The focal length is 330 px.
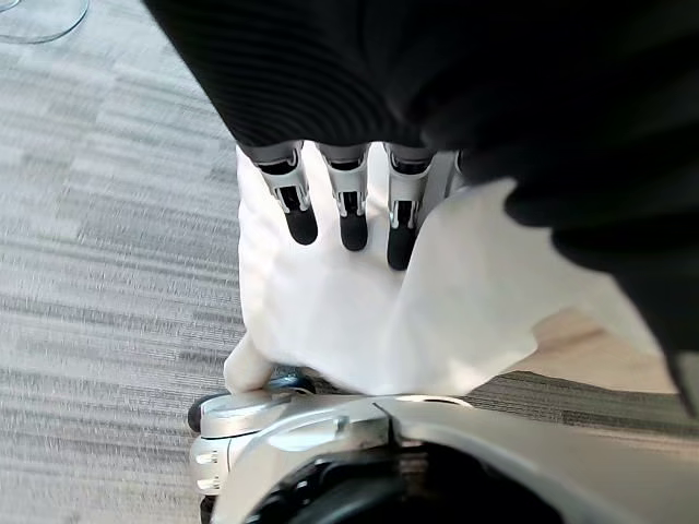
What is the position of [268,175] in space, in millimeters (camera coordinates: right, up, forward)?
(-36, 39, 132)

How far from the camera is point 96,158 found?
1.964ft

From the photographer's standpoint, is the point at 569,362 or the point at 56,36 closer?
the point at 569,362

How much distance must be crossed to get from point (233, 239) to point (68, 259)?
0.846 ft

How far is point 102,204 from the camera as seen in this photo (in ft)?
1.904

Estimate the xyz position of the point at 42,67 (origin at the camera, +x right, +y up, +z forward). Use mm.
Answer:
(-604, 391, 620)

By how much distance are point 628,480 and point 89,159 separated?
2.610 feet

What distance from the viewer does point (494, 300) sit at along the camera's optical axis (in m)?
0.127

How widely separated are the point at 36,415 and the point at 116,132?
493mm

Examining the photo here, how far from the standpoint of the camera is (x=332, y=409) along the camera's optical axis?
0.144m

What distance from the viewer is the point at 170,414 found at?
52.6 centimetres

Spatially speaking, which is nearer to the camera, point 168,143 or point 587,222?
point 587,222

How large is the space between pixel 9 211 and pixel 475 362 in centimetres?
75.6

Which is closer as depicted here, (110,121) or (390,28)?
(390,28)

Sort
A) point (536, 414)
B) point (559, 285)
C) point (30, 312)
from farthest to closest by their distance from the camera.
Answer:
point (536, 414) > point (30, 312) > point (559, 285)

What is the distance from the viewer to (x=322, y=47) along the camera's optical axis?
0.061 meters

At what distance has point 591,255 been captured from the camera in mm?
70

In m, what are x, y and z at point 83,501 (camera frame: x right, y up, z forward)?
(-0.396, -0.330, 0.470)

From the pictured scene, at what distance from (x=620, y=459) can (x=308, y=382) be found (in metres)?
0.506

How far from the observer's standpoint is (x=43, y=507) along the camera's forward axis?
456 millimetres

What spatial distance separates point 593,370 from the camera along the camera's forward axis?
5.93 inches

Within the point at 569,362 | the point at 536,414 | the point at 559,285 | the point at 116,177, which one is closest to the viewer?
the point at 559,285

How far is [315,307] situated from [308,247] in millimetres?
39
